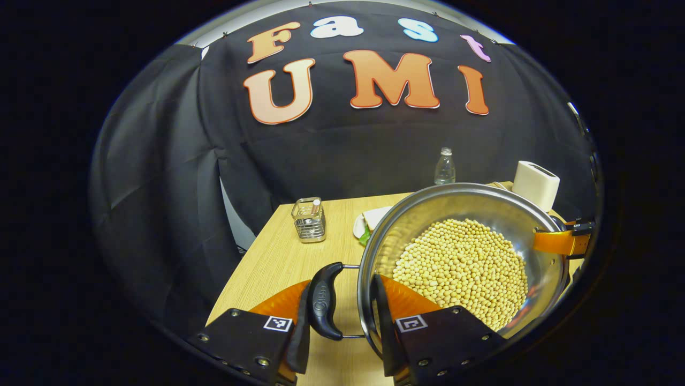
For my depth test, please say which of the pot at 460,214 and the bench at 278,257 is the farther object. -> The bench.
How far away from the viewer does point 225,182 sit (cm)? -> 61.3 centimeters.
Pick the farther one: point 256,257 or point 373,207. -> Point 373,207.
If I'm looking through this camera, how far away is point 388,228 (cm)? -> 14.7 centimeters.
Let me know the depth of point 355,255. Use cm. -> 36.9 centimeters.
